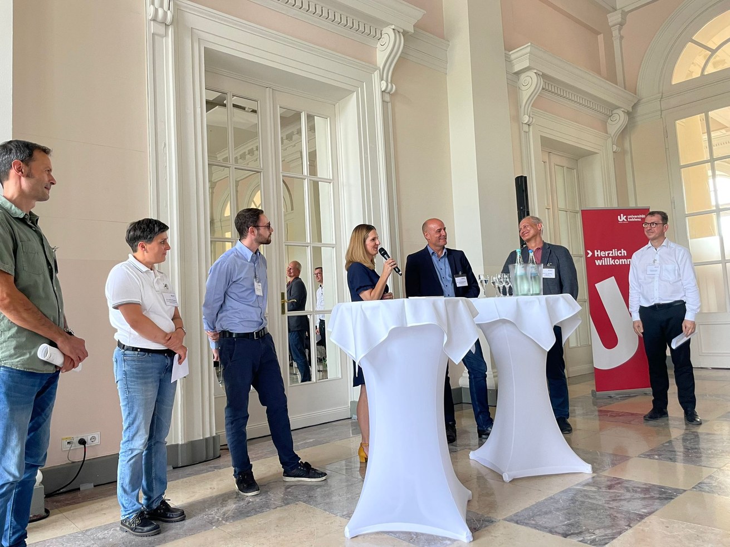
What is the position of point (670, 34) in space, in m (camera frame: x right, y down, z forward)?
(4.09, -3.20, 7.29)

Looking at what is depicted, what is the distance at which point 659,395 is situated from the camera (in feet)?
13.3

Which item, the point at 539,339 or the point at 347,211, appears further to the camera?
the point at 347,211

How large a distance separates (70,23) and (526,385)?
3331 millimetres

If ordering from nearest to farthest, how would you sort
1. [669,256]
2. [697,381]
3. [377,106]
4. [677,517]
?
[677,517] < [669,256] < [377,106] < [697,381]

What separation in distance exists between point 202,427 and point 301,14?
322cm

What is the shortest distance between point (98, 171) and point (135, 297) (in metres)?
1.31

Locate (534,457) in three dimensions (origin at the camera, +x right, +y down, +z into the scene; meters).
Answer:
(0.89, 0.97, 2.85)

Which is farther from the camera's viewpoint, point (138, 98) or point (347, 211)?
point (347, 211)

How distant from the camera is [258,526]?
93.1 inches

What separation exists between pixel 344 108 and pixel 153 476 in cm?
347

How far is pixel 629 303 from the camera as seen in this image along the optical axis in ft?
14.7

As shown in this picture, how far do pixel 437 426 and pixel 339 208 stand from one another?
2.87m

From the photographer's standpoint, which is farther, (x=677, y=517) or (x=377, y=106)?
(x=377, y=106)

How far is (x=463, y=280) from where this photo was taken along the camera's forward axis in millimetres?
3852

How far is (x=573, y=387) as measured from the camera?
5.82m

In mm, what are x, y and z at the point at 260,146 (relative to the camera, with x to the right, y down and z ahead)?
(-825, -1010, 4312)

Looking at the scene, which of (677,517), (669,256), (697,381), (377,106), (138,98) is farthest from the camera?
(697,381)

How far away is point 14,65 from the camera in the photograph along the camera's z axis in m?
2.96

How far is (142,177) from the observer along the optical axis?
3400 millimetres

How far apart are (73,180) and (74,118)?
0.37m

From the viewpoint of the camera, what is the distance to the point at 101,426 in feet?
10.2

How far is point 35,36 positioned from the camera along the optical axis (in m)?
3.05
